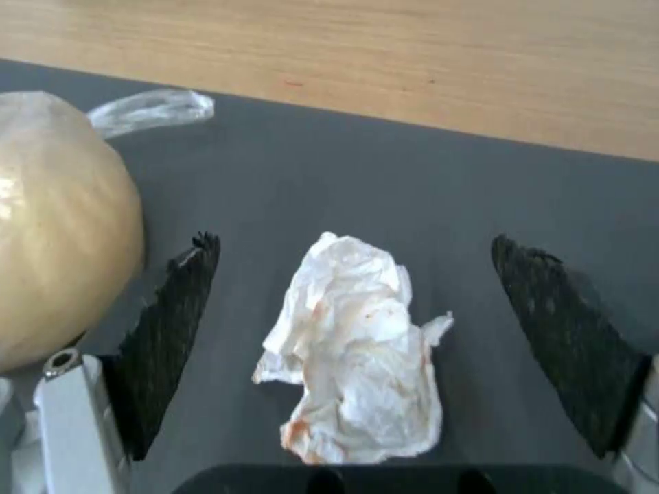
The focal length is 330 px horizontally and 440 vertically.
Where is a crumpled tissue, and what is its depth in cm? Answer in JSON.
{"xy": [357, 349], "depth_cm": 11.1}
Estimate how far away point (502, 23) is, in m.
0.315
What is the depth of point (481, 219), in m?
0.178
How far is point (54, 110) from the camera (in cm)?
13.0
